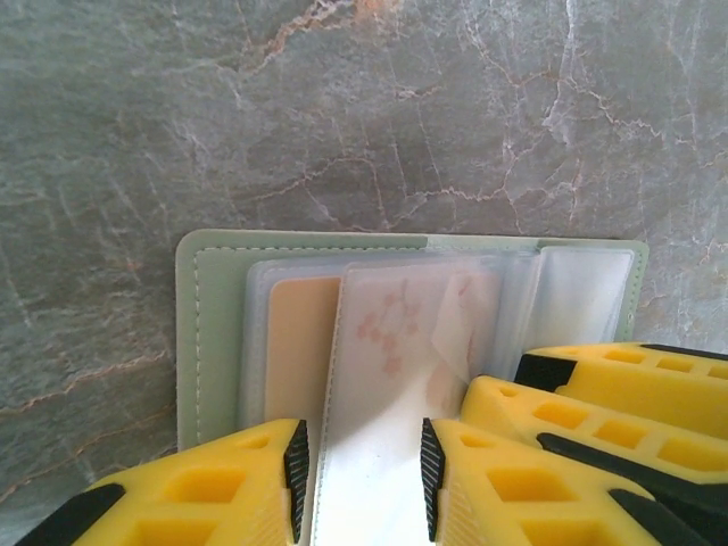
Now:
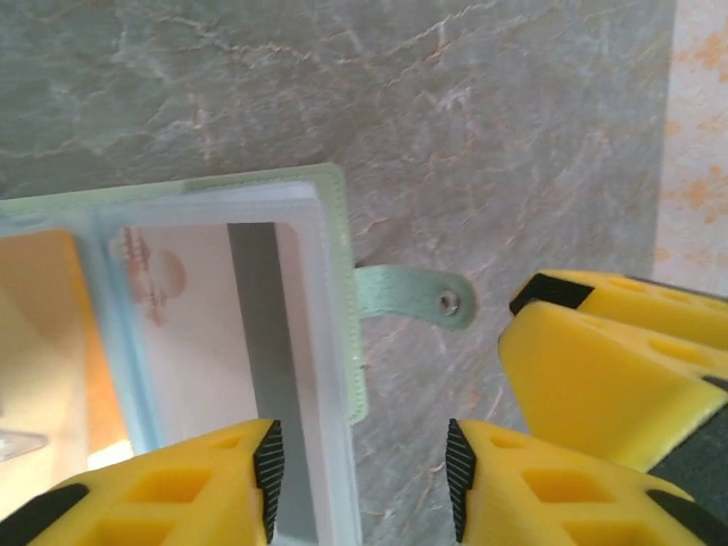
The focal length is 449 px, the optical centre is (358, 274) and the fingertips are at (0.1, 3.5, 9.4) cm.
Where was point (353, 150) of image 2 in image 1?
[661, 226]
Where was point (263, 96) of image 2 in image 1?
[620, 167]
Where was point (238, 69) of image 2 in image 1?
[612, 141]
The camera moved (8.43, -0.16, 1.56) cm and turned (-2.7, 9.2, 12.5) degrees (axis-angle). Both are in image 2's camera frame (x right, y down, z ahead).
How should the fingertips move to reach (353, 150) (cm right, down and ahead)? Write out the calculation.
Match in image 1: (661, 226)
Lens distortion: small
Without the rotation = (661, 226) rotated by (2.7, -9.2, -12.5) degrees = (550, 157)
Disparity in x = 550 - 353 = 197 px
Pixels from centre = 550 - 358 = 192 px
Depth = (focal length * move right - pixels from centre * move ahead) / disparity = (449 * 8.43 - 192 * 1.56) / 197 = (3785.07 - 299.52) / 197 = 3485.55 / 197 = 17.7 cm
Right of the camera = (x - centre x) * depth / focal length = (353 - 358) * 17.7 / 449 = -0.2 cm
Down from the camera = (y - centre y) * depth / focal length = (150 - 274) * 17.7 / 449 = -4.9 cm
From the fingertips = (right, down, depth) - fingertips = (-0.2, -4.9, 17.7) - (0.1, 3.5, 9.4) = (-0.3, -8.4, 8.3) cm
If I closed now, would that point be between the fingertips? no
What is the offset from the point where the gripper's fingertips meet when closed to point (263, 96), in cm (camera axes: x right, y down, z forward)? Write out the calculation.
Match in image 1: (620, 167)
Lens distortion: small
Without the rotation = (620, 167) rotated by (2.7, -9.2, -12.5) degrees = (505, 109)
Disparity in x = 505 - 263 = 242 px
Pixels from centre = 505 - 358 = 147 px
Depth = (focal length * move right - pixels from centre * move ahead) / disparity = (449 * 8.43 - 147 * 1.56) / 242 = (3785.07 - 229.32) / 242 = 3555.75 / 242 = 14.7 cm
Right of the camera = (x - centre x) * depth / focal length = (263 - 358) * 14.7 / 449 = -3.1 cm
Down from the camera = (y - centre y) * depth / focal length = (96 - 274) * 14.7 / 449 = -5.8 cm
From the fingertips = (right, down, depth) - fingertips = (-3.1, -5.8, 14.7) - (0.1, 3.5, 9.4) = (-3.2, -9.3, 5.3) cm
If I closed now, would that point be between the fingertips? no
